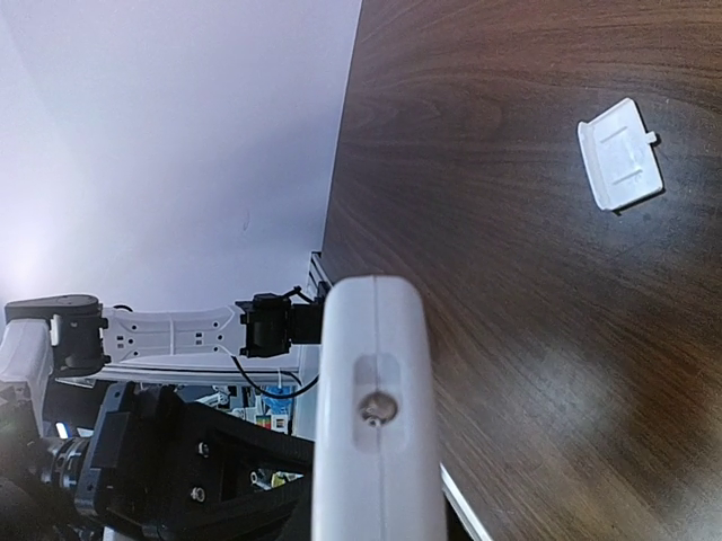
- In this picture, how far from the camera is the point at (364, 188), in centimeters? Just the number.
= 49
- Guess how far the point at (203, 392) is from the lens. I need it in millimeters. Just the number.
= 1263
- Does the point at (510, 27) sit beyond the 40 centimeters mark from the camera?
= nope
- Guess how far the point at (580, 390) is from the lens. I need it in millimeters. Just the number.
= 171
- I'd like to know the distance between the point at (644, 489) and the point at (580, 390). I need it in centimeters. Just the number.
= 6
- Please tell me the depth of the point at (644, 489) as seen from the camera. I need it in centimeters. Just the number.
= 12
